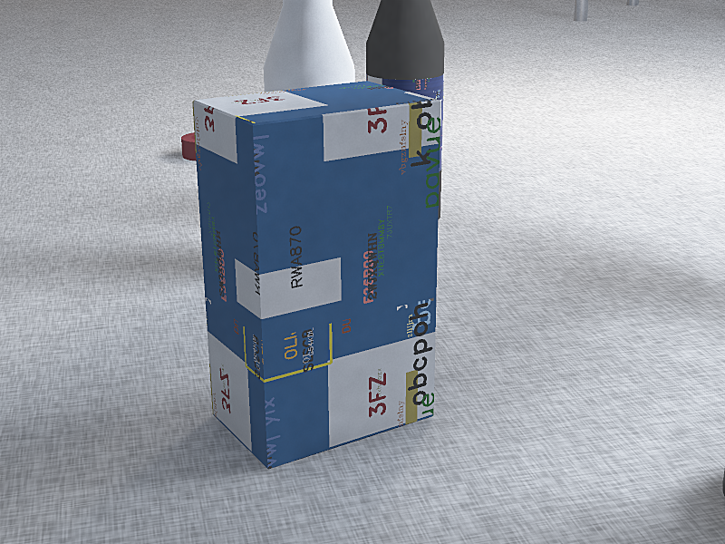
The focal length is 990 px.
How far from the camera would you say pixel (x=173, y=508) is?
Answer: ~17 inches.
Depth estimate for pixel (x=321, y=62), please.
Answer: ~25 inches.
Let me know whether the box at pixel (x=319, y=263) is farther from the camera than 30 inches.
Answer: No.
